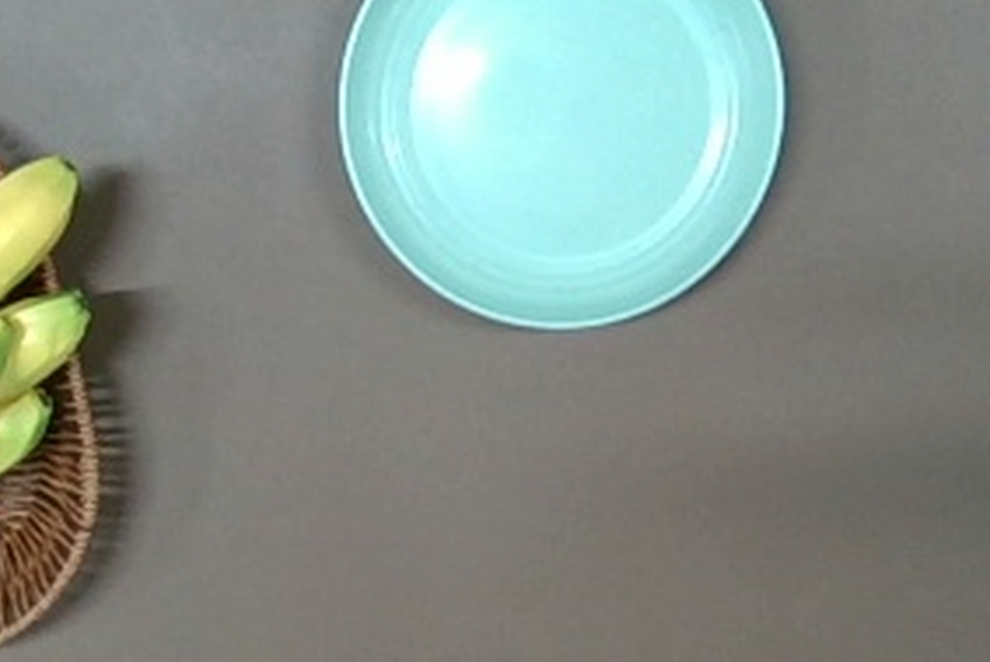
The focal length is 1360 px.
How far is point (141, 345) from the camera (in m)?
0.665
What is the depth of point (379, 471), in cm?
66.7
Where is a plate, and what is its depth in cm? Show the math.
Position in the image: (561, 85)
Edges: (341, 103), (781, 103)
Size in the image = 781 − 341 = 440 px
Real size ≈ 19.8 cm
Depth = focal length × real size ÷ size in the image = 1360 × 19.8 ÷ 440 = 61.2 cm
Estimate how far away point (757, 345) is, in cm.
64.3
